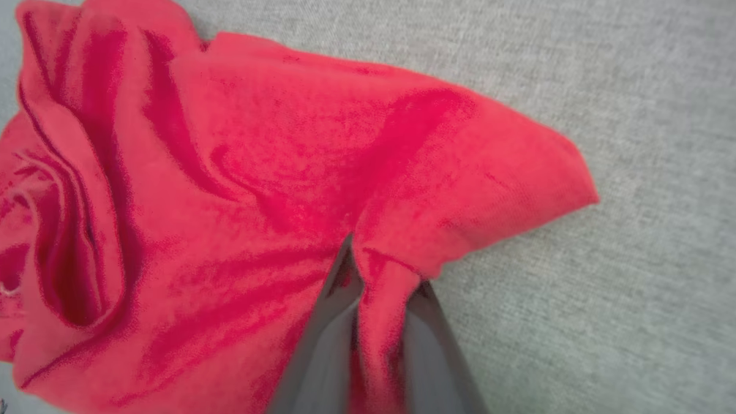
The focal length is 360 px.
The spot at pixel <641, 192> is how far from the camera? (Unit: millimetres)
92 mm

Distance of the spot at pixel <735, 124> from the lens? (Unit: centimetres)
8.7 cm

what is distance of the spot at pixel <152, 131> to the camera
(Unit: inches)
5.0 in

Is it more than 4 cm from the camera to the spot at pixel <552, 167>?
yes

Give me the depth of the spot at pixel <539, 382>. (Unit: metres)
0.093 m

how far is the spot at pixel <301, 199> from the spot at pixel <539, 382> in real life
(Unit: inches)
3.3 in

